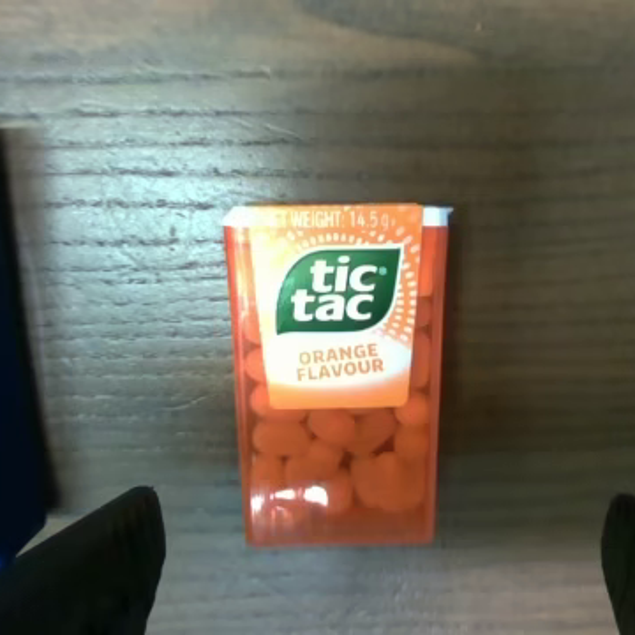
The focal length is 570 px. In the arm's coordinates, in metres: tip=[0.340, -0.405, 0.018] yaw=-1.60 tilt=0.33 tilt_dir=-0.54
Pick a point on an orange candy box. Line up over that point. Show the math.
Orange candy box: at (339, 369)
Where the gripper would land: (367, 507)
Gap right in the image ≈ -0.005 m
Gap up in the image ≈ 0.027 m
Image right, in the arm's axes = (cos(yaw), sin(yaw)) = (cos(-1.60), sin(-1.60)) = (-0.029, -1.000)
Image up, in the arm's axes = (-sin(yaw), cos(yaw)) = (1.000, -0.029)
Move = gap right · image right + gap up · image up = -0.005 · (-0.029, -1.000) + 0.027 · (1.000, -0.029) = (0.027, 0.004) m
Goal = tip + move = (0.340, -0.405) + (0.027, 0.004) = (0.367, -0.401) m
Length of the move = √(0.027² + 0.004²) = 0.027 m
Lined up already (within 0.02 m)? 0.027 ≥ 0.02, so no
